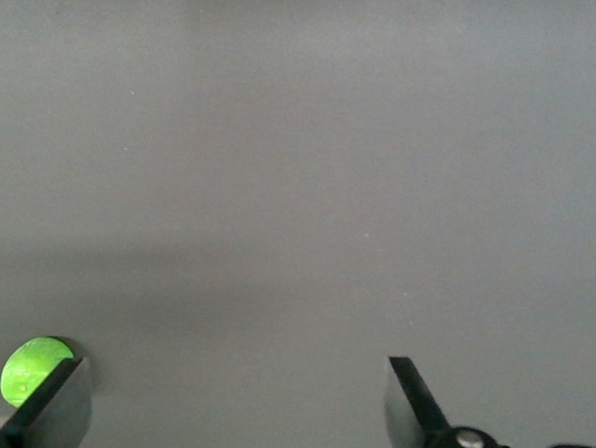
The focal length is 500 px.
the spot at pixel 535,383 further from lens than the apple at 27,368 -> Yep
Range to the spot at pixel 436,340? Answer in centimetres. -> Around 62.3 centimetres
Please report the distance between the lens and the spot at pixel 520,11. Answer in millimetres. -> Around 537 millimetres
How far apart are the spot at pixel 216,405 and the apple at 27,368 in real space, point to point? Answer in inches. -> Around 8.9 inches
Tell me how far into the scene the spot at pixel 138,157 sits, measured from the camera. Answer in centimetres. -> Around 55.7 centimetres
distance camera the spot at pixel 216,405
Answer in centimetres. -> Around 63.3 centimetres
